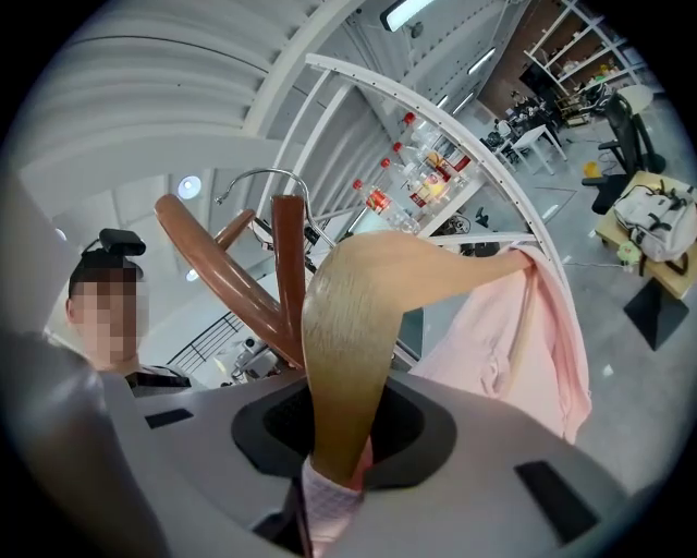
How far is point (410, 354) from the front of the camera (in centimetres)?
58.2

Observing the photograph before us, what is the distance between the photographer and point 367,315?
0.07 metres

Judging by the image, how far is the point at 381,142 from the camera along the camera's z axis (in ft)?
2.29

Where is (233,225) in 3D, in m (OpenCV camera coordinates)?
(-0.127, -0.064, 0.154)

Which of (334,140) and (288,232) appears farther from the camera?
(334,140)

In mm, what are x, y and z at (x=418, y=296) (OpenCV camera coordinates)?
(34, 7, 75)

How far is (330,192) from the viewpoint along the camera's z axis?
0.75m

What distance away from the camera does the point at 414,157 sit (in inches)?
14.62

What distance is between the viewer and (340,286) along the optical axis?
7.5cm

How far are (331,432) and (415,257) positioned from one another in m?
0.11

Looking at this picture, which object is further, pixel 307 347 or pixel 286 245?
pixel 286 245

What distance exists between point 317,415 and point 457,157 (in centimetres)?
48.5

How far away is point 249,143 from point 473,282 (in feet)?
4.76

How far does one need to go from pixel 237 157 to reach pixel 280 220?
4.427 feet

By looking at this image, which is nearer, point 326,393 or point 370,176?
point 326,393

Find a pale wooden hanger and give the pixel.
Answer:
(346, 326)

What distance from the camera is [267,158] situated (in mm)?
1094

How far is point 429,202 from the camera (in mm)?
380
